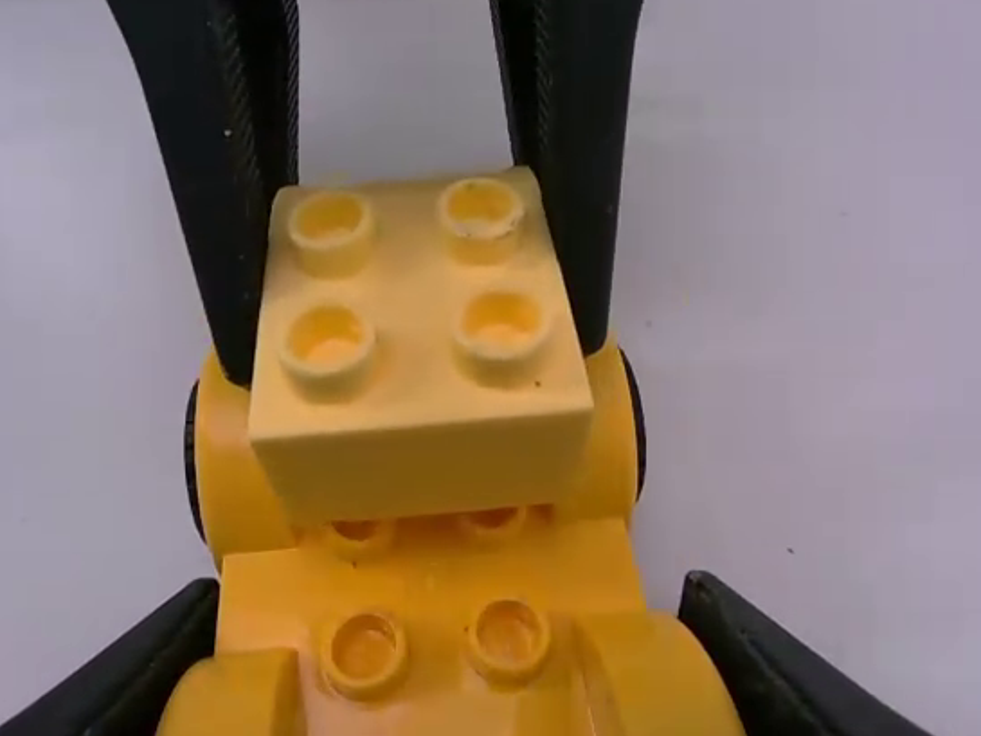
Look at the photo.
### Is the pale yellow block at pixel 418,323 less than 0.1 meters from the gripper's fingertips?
Yes.

